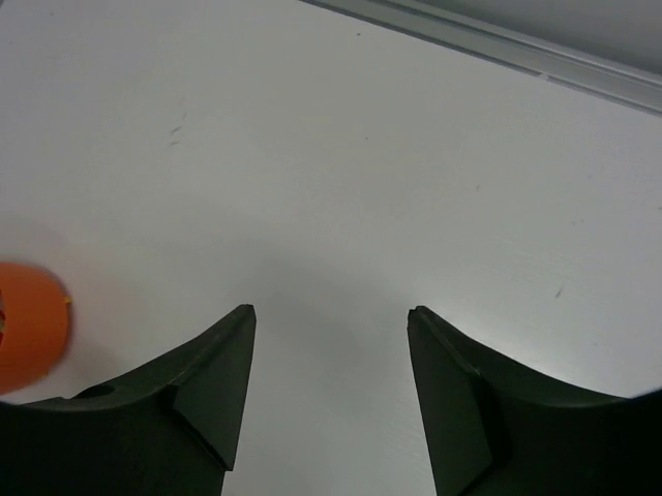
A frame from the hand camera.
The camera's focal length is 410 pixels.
direct distance the orange bowl at (30,323)–the surface at (460,245)	44.4 centimeters.
the surface at (316,203) depth from viewpoint	45.3 centimeters.
the orange bowl at (30,323) camera distance	40.5 centimeters.
distance camera to the surface at (142,89)	51.6 centimeters.
